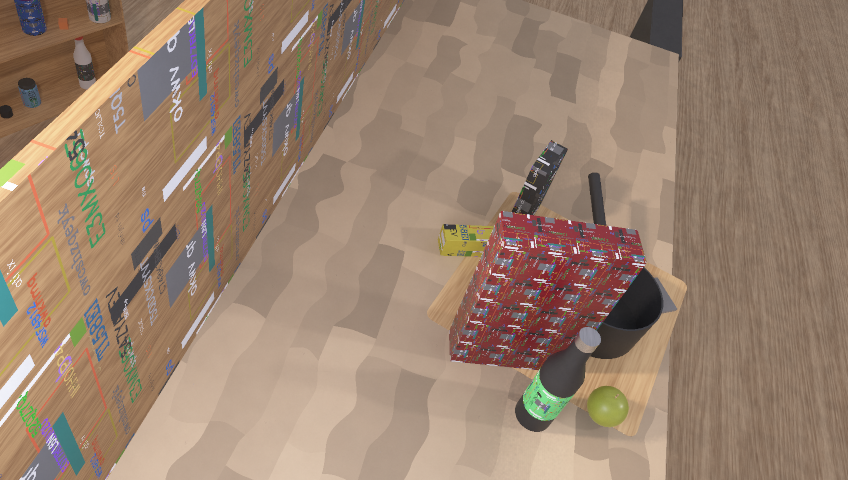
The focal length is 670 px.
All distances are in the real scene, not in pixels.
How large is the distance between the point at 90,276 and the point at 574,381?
2.040 feet

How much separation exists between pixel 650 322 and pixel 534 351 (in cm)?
23.0

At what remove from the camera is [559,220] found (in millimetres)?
913

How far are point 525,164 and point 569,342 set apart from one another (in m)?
0.51

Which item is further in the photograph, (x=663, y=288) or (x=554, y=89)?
(x=554, y=89)

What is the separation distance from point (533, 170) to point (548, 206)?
0.19m

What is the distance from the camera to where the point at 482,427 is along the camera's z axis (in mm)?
1029

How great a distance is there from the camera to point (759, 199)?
10.133 ft

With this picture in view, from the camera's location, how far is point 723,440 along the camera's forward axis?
222.0 cm

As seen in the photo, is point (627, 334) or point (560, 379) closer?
point (560, 379)

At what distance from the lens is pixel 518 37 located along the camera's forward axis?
5.790 feet

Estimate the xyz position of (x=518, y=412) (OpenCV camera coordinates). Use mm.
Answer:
(146, 267, 1043)

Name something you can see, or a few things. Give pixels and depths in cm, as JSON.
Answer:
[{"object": "box", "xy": [540, 179], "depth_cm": 120.3}]

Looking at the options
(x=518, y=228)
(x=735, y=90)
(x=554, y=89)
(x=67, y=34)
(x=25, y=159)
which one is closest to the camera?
(x=25, y=159)

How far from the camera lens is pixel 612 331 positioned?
1.09m

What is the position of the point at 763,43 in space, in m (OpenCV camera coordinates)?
(2.057, -1.190, 4.083)

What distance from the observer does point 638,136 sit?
1.59 meters

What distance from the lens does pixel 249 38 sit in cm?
82.5
